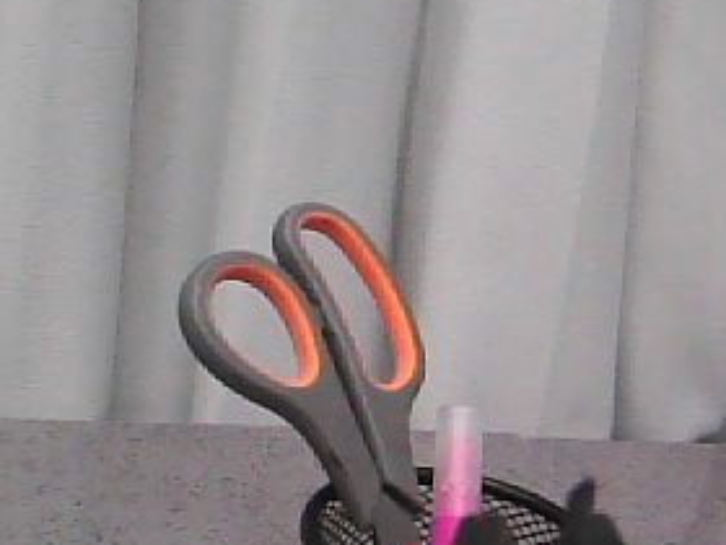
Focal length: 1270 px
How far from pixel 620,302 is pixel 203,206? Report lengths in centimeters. It comes to 25.7 centimeters.
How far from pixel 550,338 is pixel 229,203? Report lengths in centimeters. It comes to 19.0 centimeters.
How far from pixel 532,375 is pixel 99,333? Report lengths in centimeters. It comes to 22.8 centimeters.
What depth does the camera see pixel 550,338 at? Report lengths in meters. 0.697 meters or so.
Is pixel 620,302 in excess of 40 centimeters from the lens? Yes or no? yes
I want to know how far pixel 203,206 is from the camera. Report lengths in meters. About 0.646 meters.
